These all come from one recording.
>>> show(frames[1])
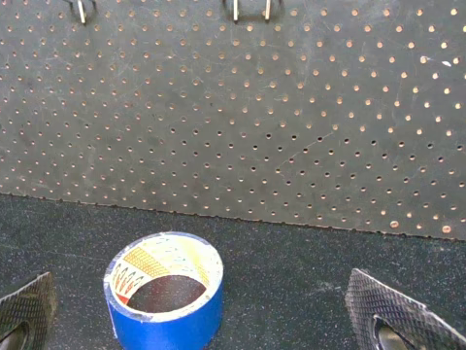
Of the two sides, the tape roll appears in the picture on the left.
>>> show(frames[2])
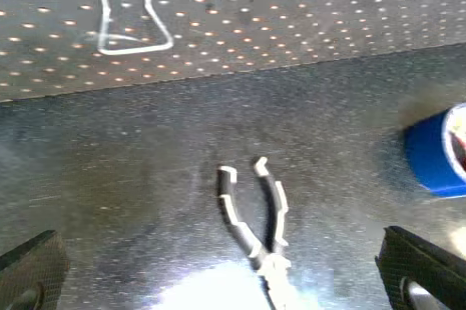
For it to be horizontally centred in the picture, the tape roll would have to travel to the left.
